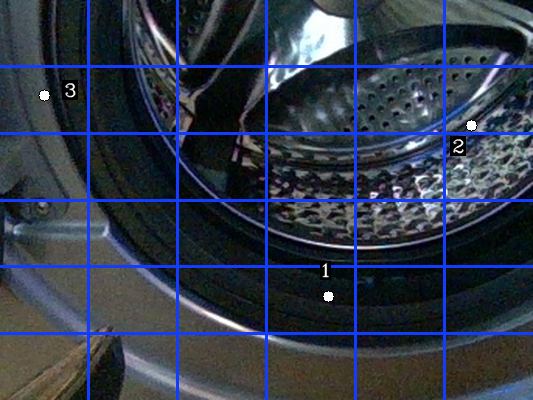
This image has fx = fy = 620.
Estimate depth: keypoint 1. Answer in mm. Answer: 448 mm.
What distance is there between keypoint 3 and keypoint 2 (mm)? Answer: 541 mm.
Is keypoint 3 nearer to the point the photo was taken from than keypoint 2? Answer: Yes.
